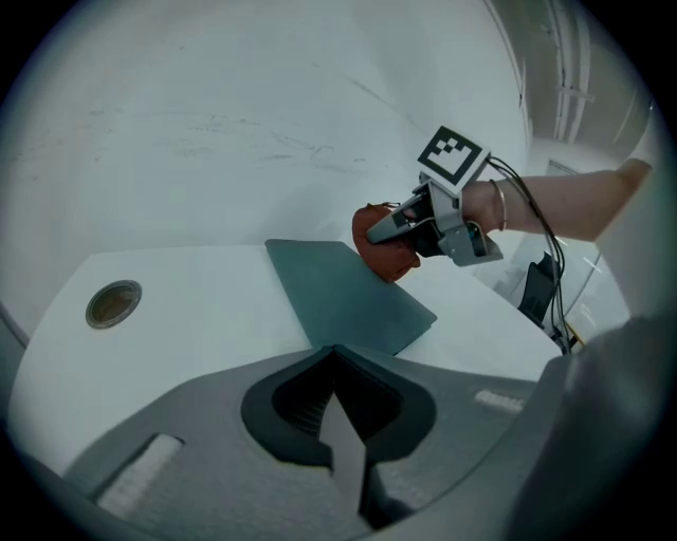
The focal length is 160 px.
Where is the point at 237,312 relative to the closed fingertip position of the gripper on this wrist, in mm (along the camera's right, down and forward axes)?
(-100, -13, 20)

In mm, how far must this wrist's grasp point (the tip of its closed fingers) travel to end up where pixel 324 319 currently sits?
51

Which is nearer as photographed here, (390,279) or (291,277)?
(291,277)

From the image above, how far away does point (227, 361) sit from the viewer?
0.091 meters

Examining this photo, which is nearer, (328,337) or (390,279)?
(328,337)

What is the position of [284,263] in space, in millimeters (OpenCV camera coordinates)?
(-71, -6, 205)

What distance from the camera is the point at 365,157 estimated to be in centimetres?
27.1

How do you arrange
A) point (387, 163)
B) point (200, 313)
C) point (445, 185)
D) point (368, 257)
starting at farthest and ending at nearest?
point (387, 163)
point (368, 257)
point (445, 185)
point (200, 313)

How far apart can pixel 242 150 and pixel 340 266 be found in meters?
0.222

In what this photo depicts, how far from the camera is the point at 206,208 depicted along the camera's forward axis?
0.185m

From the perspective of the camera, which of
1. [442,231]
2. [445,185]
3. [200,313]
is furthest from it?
[442,231]

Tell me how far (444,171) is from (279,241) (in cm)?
23.8

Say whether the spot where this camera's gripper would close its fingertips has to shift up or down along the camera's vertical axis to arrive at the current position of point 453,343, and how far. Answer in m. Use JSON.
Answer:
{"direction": "down", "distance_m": 0.054}

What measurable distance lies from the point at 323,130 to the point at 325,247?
0.649 feet

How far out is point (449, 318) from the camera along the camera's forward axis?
22.8cm

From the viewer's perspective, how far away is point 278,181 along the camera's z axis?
0.222 metres

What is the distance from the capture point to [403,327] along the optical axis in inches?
6.77

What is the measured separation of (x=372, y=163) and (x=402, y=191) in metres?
0.120

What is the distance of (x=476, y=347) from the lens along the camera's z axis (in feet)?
0.622

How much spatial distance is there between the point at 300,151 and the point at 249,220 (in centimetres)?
13.6

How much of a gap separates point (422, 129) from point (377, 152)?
165 mm

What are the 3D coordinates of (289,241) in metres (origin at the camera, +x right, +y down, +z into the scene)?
(-0.079, -0.044, 0.253)

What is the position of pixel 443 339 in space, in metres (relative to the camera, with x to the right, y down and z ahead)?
(0.148, 0.100, 0.188)

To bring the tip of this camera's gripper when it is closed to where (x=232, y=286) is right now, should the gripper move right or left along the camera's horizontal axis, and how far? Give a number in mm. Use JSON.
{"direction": "left", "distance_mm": 121}

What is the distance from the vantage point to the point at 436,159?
5.22 inches

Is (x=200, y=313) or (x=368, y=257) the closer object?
(x=200, y=313)

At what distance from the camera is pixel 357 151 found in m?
0.256
